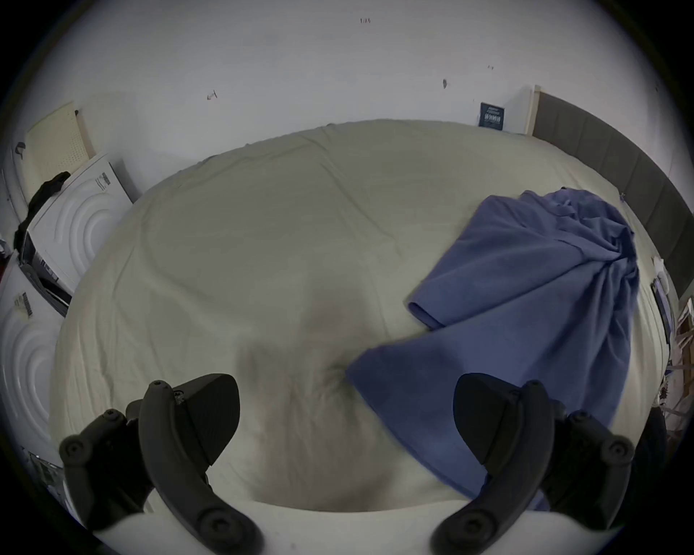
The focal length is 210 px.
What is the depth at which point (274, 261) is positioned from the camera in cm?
18.7

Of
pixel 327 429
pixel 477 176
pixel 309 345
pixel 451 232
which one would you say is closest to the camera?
pixel 327 429

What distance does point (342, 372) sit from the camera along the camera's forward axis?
0.122m

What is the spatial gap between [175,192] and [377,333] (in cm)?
65.2

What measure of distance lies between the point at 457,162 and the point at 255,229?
1.189 feet

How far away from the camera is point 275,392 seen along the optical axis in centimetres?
11.6

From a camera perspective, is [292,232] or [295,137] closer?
[292,232]

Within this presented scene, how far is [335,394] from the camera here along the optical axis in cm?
11.4

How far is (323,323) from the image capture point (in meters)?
0.144

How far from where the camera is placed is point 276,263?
0.186m

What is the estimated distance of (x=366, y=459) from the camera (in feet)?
0.285

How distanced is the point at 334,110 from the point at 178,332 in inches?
35.63

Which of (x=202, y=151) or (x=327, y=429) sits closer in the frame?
(x=327, y=429)

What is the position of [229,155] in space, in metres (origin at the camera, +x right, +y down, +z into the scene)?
(-0.401, -0.417, 0.544)

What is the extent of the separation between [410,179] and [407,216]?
0.098m

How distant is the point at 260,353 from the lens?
0.133 m

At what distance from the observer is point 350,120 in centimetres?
70.0

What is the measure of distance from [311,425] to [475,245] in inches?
8.00

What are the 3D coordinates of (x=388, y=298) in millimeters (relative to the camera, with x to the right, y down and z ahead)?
(31, 15, 152)

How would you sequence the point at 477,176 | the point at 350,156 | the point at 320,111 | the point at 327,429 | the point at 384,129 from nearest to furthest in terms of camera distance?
the point at 327,429, the point at 477,176, the point at 350,156, the point at 384,129, the point at 320,111

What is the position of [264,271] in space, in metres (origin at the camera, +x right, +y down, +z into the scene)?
(-0.077, -0.006, 0.181)

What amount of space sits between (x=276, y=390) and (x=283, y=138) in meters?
0.720

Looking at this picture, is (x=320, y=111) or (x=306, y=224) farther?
(x=320, y=111)
